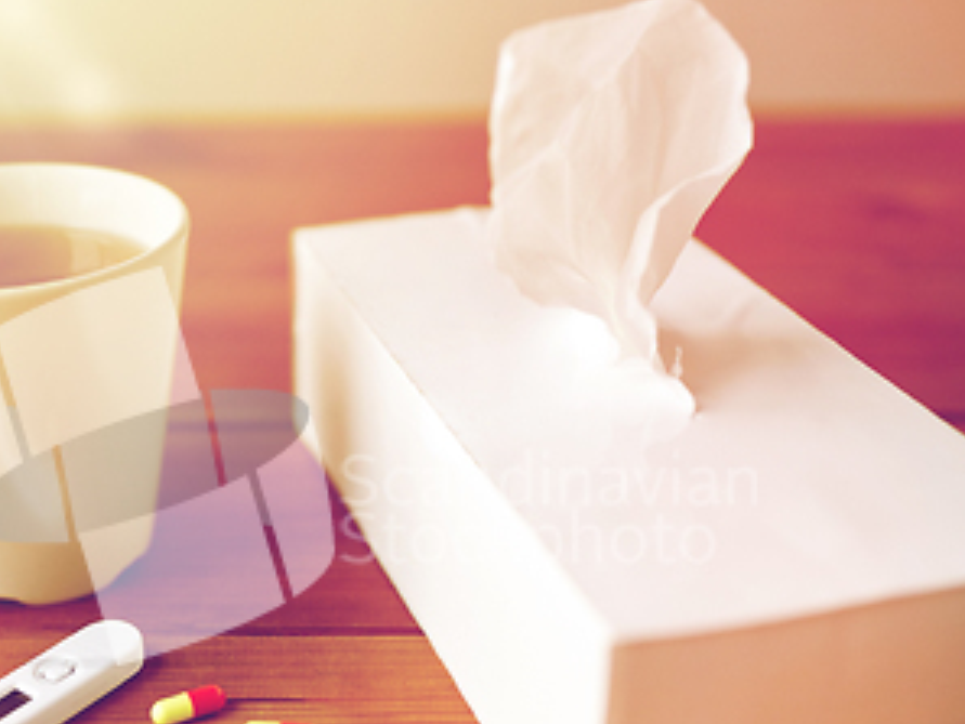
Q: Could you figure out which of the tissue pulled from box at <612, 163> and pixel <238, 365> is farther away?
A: The farther one is pixel <238, 365>.
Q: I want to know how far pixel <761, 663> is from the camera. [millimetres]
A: The camera is 272 mm from pixel <761, 663>.
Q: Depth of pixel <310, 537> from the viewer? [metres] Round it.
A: Approximately 0.39 m.
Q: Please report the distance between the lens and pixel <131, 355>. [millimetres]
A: Maybe 337 mm.
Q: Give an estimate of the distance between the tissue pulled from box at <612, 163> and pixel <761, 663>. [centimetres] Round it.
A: approx 14 cm
